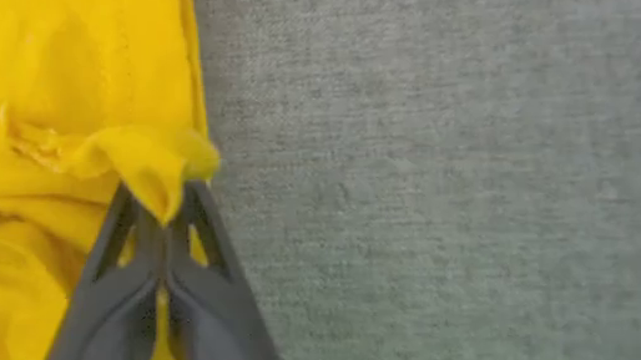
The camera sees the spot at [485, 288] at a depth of 4.5 in.
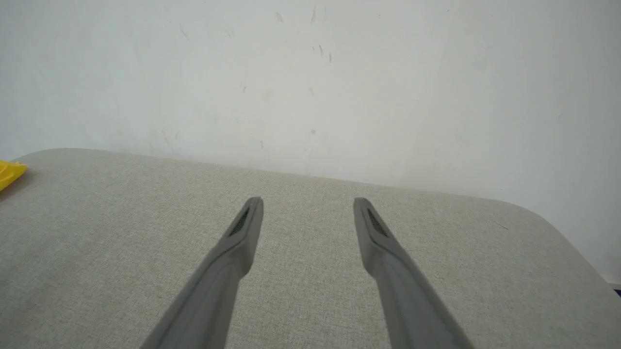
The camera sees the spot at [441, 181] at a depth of 21.3 in.
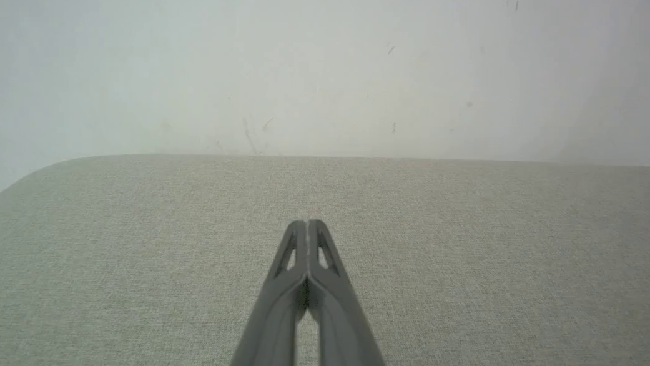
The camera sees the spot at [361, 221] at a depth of 11.4 in.
